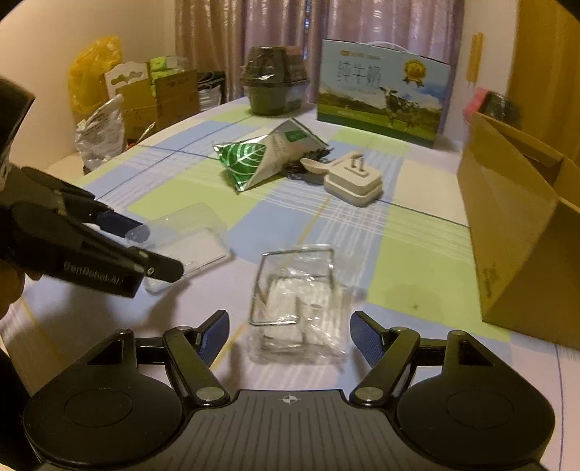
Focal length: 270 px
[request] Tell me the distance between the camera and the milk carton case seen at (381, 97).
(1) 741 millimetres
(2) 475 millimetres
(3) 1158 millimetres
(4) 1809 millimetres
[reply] 2
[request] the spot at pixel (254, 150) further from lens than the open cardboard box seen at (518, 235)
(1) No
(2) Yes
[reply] 2
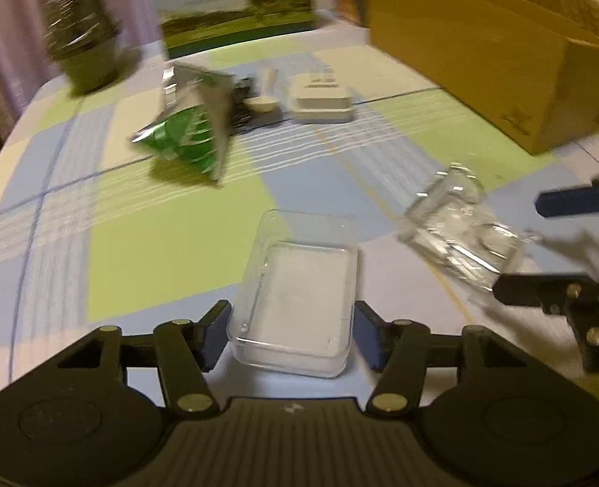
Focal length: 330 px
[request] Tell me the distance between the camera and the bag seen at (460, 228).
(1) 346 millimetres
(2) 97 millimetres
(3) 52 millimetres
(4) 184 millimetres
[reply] 4
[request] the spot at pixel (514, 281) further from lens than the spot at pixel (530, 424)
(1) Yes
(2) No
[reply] 1
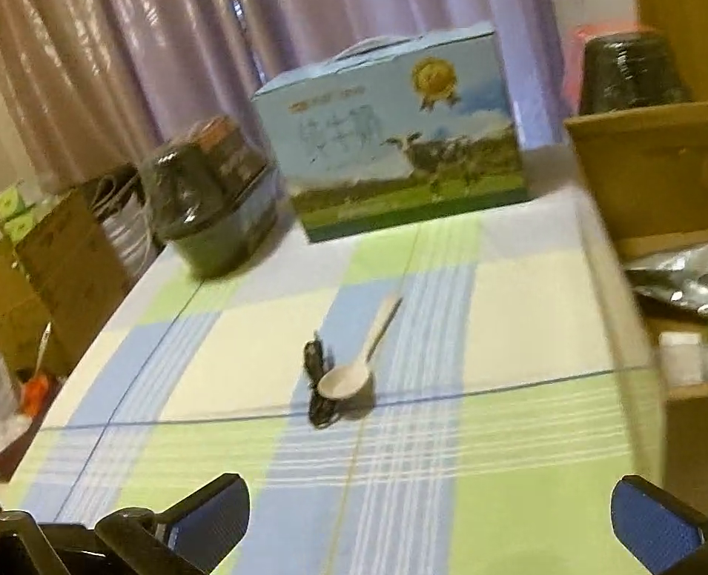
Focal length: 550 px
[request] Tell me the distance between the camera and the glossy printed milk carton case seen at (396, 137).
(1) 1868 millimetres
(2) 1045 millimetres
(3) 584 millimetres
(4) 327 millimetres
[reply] 3
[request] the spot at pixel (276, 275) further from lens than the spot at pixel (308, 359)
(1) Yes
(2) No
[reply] 1
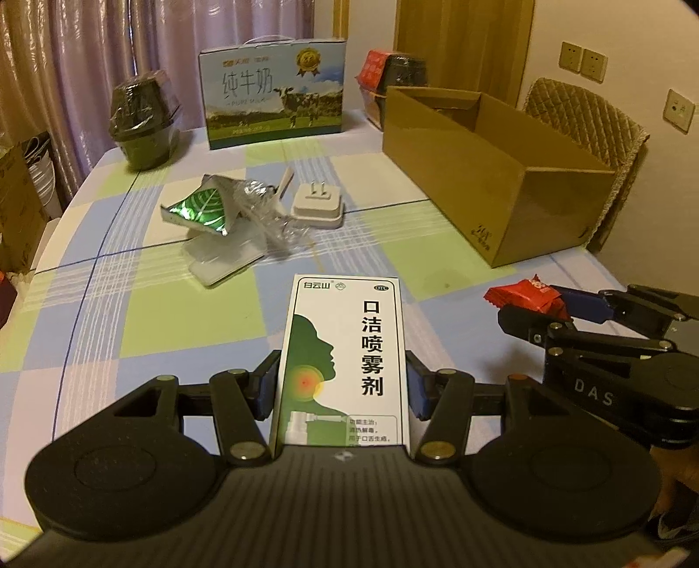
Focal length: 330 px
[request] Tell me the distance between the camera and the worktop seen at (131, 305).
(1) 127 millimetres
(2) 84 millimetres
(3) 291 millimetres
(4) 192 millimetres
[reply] 3
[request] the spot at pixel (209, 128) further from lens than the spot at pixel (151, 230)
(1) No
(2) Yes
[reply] 2
